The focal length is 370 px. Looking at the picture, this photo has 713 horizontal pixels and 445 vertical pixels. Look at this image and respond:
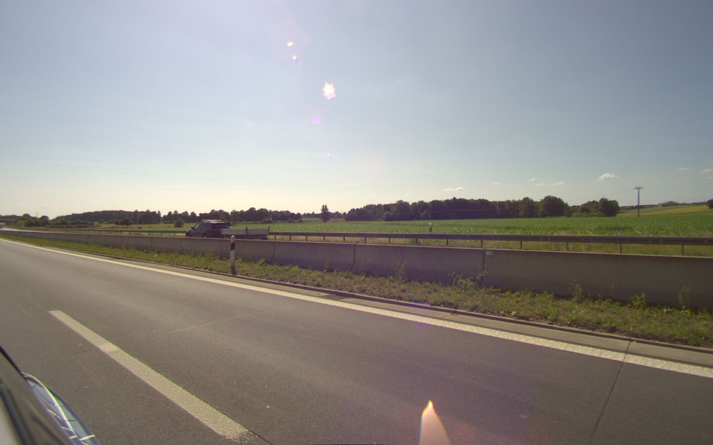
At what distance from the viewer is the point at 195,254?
604 inches

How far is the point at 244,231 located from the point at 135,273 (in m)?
12.0

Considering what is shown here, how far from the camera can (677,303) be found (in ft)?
17.8

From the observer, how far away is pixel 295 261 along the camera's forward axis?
37.1ft

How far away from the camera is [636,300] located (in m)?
5.69

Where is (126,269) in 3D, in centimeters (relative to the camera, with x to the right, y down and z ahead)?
(-801, 168, 1322)

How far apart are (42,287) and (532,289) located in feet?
37.2

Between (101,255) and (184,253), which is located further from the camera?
(101,255)

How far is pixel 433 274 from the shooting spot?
8210mm

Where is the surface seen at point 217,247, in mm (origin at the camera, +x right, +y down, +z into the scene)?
(-5258, 1007, 14563)

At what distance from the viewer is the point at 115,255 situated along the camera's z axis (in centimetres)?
1892

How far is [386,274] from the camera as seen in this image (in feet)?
29.2

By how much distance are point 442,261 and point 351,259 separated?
2.66 m

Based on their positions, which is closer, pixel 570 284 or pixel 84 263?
pixel 570 284

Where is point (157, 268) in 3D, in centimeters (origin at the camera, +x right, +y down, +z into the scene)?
(-715, 170, 1367)

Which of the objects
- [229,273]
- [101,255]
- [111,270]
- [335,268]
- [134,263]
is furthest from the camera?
[101,255]

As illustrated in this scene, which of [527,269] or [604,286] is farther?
[527,269]

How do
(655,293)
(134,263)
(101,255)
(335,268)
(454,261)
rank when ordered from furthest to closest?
(101,255) > (134,263) > (335,268) > (454,261) > (655,293)

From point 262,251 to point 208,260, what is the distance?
9.41 ft

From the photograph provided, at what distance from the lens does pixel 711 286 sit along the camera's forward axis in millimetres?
5315

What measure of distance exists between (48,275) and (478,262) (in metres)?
12.8

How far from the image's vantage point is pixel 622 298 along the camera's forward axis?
232 inches

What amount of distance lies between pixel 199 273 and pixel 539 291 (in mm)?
9930
